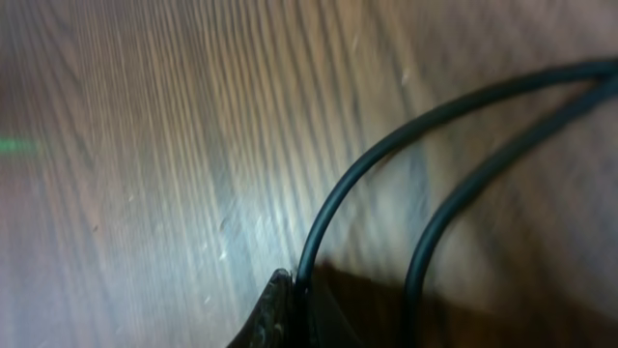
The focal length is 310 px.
1. please estimate depth for point [99, 177]
(in millimeters)
160 mm
2. Which one's nearer, point [246, 92] or point [79, 334]?
point [246, 92]
3. Is point [524, 98] at less than 150 mm from the camera? Yes or no?
yes
4. Find the distance between point [413, 188] and the camera. (in millimeters)
86 mm
